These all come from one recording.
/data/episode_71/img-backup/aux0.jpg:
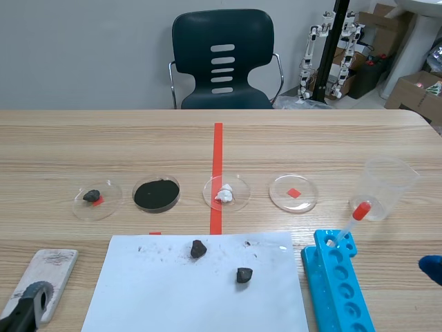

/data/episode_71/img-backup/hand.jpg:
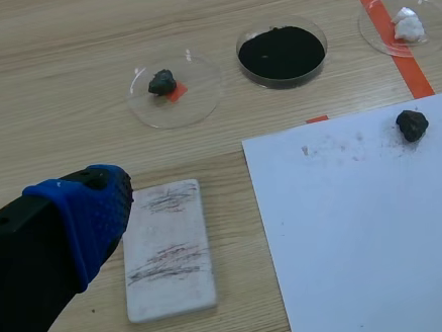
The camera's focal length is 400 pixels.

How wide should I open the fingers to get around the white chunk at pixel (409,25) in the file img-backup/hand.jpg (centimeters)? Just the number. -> 2.6
